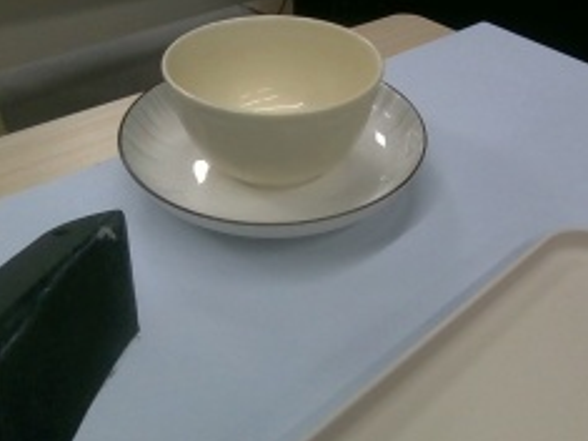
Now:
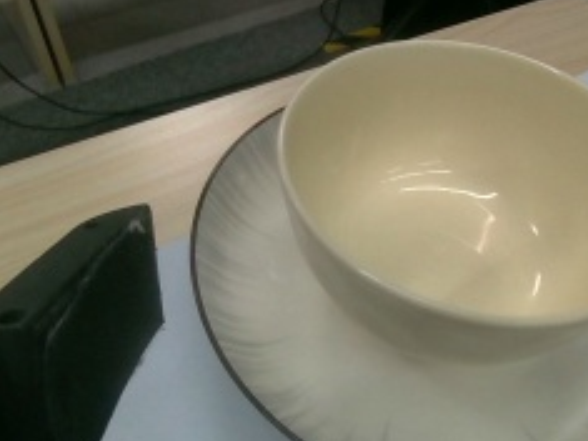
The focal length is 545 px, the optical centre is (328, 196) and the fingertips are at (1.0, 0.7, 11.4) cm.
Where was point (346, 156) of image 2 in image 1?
[213, 89]
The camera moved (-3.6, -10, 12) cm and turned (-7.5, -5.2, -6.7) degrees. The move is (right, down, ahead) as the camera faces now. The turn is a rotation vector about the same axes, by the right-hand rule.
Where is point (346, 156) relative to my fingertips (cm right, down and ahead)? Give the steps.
Match in image 1: (213, 89)
Lens distortion: small
With the camera's turn undone = (213, 89) rotated by (7.5, 5.2, 6.7) degrees = (278, 4)
Disparity in y = 4 - 156 = -152 px
Pixels from centre = 4 - 196 = -192 px
Depth = (focal length × move down - pixels from centre × move ahead) / disparity = (545 × (-10) - (-192) × 12) / (-152) = (-5450 - (-2304)) / (-152) = -3146 / (-152) = 20.7 cm
Right of the camera = (x - centre x) × depth / focal length = (346 - 328) × 20.7 / 545 = 0.7 cm
Down from the camera = (y - centre y) × depth / focal length = (156 - 196) × 20.7 / 545 = -1.5 cm
From the fingertips = (right, down, depth) - fingertips = (0.7, -1.5, 20.7) - (1.0, 0.7, 11.4) = (-0.3, -2.2, 9.3) cm
Between the fingers? no
